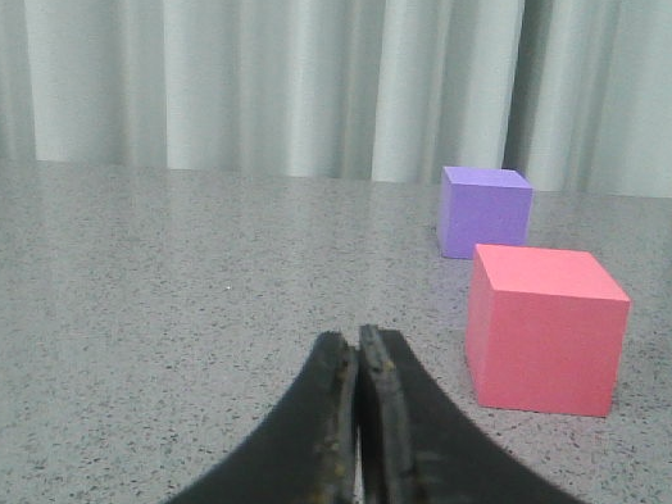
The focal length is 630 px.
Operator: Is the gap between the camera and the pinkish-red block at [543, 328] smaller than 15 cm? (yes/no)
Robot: no
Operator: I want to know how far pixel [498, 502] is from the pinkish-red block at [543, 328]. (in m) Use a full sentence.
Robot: In the real scene, pixel [498, 502] and the pinkish-red block at [543, 328] are separated by 0.231 m, point to point.
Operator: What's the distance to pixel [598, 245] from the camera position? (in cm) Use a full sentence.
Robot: From the lens, pixel [598, 245] is about 53.1 cm away.
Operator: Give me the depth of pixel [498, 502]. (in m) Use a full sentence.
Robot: From the lens, pixel [498, 502] is about 0.066 m away.
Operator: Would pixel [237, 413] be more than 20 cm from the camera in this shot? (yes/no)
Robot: yes
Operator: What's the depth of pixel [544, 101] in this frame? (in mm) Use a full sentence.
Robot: From the viewpoint of this photo, pixel [544, 101] is 687 mm away.
